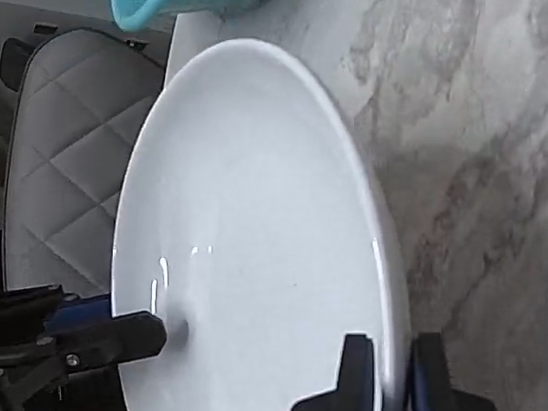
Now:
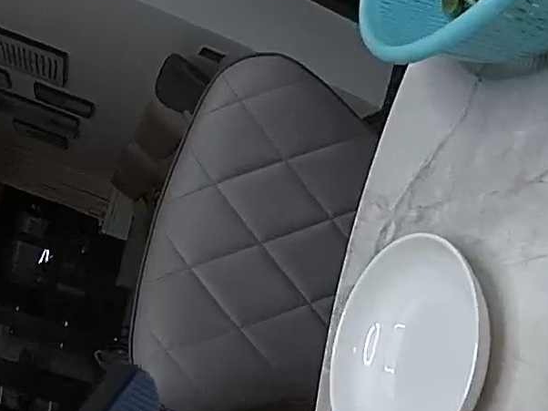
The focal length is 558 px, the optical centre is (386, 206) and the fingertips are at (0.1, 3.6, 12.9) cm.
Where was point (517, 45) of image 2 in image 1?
out of view
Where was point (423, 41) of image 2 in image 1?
[143, 8]
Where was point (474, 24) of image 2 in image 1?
out of view
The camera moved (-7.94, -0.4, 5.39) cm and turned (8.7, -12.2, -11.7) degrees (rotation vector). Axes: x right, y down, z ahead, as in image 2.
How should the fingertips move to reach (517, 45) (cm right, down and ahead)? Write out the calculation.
Same point in image 1: out of view, so can't triangulate
Estimated depth ~ 29.5 cm
Right of the camera ~ 7.3 cm
Down from the camera ~ -8.9 cm
Offset = (right, down, depth) - fingertips = (7.3, -8.9, 29.5) - (0.1, 3.6, 12.9) = (7.2, -12.5, 16.6) cm
Would the fingertips close on that exact spot? no
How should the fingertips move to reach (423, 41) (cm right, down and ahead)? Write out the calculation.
Same point in image 1: (143, 8)
Lens distortion: too large to triangulate
Estimated depth ~ 28.5 cm
Right of the camera ~ 1.9 cm
Down from the camera ~ -8.7 cm
Offset = (right, down, depth) - fingertips = (1.9, -8.7, 28.5) - (0.1, 3.6, 12.9) = (1.8, -12.3, 15.6) cm
Would the fingertips close on that exact spot? no
